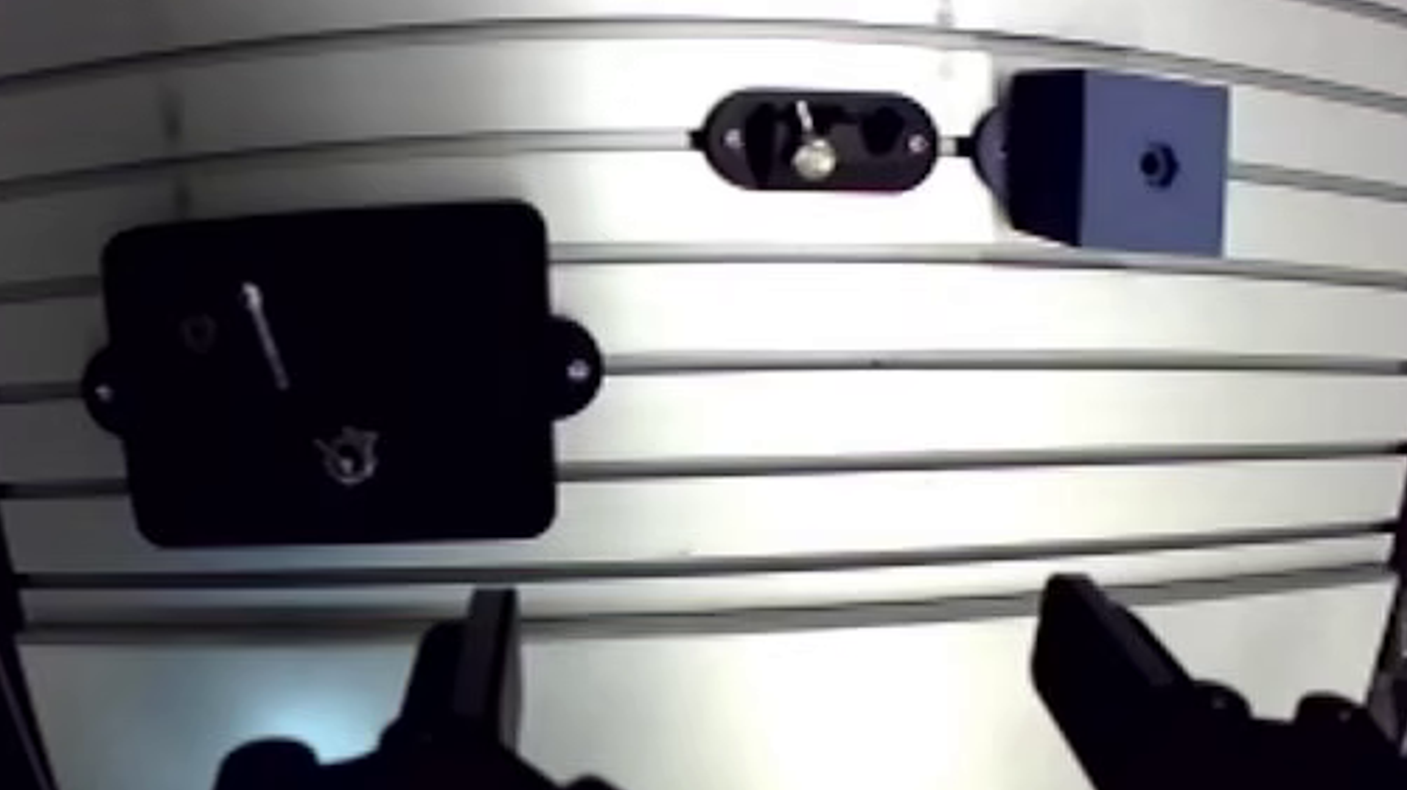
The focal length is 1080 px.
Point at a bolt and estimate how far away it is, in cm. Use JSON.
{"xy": [811, 147], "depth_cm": 43.5}
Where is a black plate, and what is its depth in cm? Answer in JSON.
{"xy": [326, 373], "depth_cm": 46.7}
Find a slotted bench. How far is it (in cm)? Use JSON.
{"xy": [814, 483], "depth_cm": 50.2}
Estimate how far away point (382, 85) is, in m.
0.435
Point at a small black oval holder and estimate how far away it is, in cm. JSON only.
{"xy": [744, 147], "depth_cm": 43.7}
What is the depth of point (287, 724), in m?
0.518
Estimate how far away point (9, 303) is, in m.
0.458
